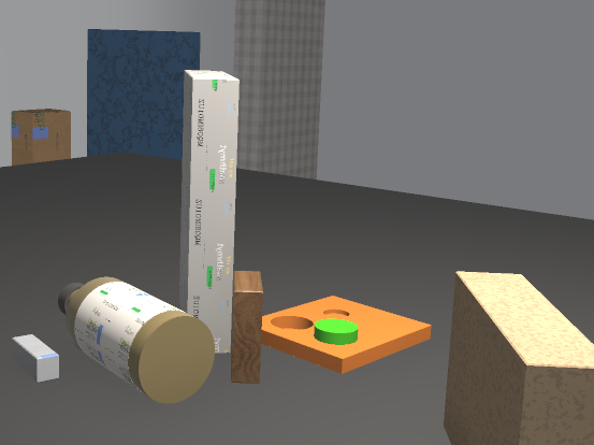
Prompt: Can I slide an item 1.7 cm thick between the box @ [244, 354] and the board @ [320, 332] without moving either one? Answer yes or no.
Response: yes

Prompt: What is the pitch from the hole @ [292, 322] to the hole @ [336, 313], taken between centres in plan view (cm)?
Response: 5.3

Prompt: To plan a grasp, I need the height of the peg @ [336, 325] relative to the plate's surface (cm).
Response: 1.0

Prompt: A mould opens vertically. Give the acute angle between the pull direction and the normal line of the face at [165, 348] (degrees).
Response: 90

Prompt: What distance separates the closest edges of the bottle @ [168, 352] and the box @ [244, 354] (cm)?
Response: 2.2

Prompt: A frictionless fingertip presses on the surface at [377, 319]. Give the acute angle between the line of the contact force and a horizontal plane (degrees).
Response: 90

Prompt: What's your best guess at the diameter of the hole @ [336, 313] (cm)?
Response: 2.4

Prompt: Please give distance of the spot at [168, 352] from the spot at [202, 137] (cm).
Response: 17.6

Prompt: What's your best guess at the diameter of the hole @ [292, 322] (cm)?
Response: 3.8

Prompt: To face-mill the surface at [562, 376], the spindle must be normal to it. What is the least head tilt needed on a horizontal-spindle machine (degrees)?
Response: 0

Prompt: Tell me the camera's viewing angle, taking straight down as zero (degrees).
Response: 78

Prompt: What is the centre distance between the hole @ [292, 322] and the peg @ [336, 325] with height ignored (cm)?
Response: 4.9

